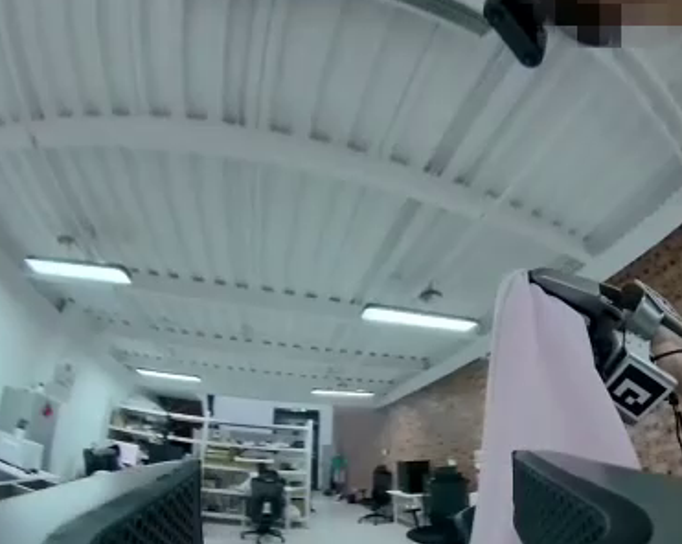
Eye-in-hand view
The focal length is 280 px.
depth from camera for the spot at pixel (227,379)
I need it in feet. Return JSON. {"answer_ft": 16.2}
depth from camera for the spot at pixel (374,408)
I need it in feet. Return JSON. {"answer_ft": 18.5}
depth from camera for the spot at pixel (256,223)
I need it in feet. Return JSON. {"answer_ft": 7.4}
